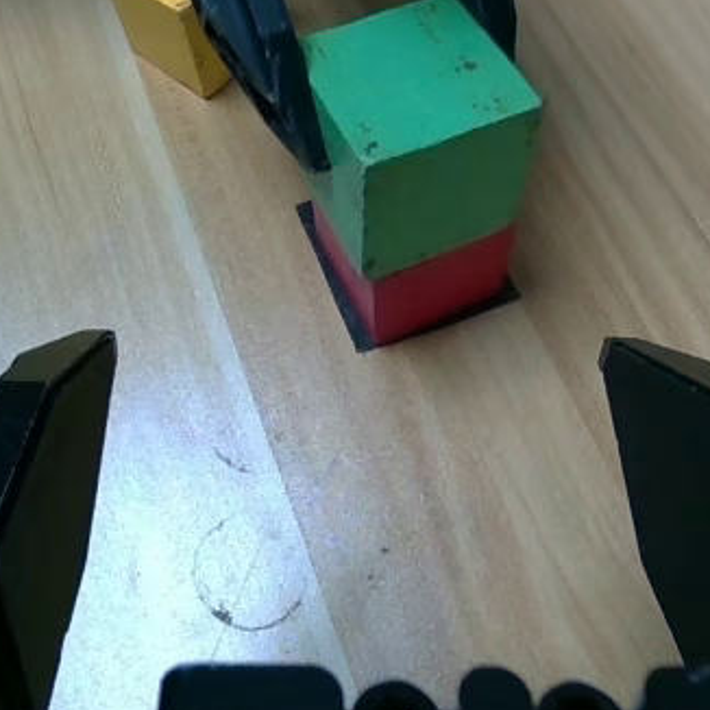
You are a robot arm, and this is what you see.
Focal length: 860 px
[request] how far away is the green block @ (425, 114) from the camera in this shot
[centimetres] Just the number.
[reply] 17.6
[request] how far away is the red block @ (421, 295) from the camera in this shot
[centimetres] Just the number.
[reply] 22.5
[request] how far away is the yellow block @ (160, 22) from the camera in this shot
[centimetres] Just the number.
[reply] 26.7
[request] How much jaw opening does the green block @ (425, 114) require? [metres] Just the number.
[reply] 0.043
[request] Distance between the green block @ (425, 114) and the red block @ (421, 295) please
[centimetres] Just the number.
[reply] 6.0
